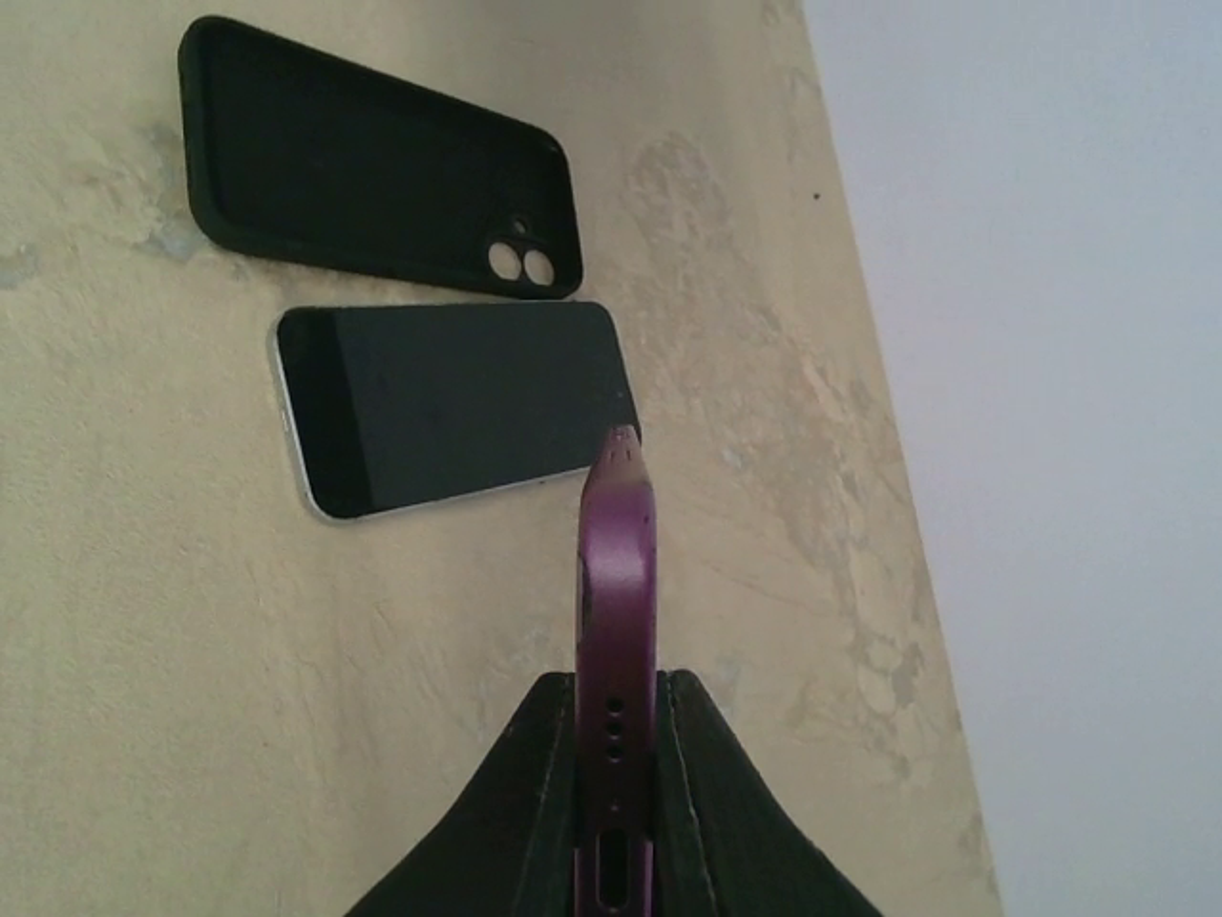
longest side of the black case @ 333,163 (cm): 15.4
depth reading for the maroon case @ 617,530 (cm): 7.5
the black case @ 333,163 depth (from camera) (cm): 25.6
